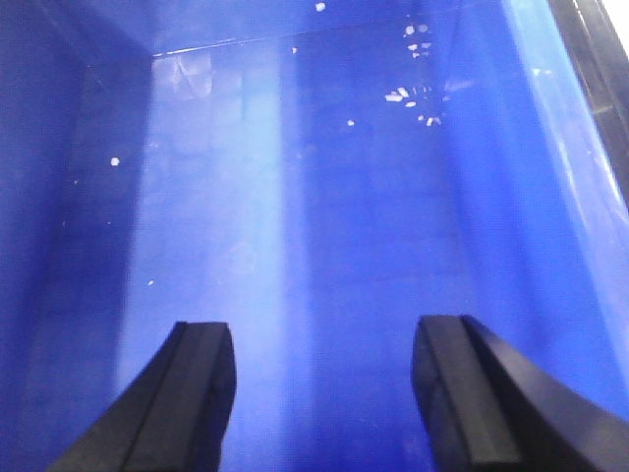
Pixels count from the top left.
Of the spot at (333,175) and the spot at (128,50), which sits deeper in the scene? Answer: the spot at (128,50)
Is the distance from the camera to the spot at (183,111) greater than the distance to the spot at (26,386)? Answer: yes
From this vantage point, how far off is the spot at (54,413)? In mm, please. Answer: 320 mm
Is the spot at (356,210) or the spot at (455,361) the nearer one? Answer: the spot at (455,361)
